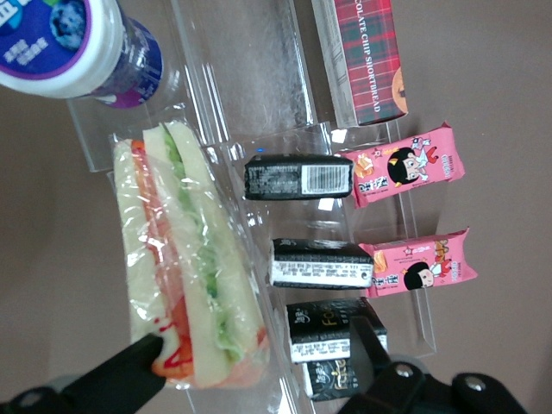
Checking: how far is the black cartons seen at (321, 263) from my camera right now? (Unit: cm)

24 cm

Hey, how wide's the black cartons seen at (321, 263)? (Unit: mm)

37 mm

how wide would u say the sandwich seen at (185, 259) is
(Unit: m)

0.05 m

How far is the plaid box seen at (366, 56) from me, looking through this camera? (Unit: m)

0.24 m

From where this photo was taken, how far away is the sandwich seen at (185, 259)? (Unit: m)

0.14 m

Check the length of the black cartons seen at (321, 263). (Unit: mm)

73 mm

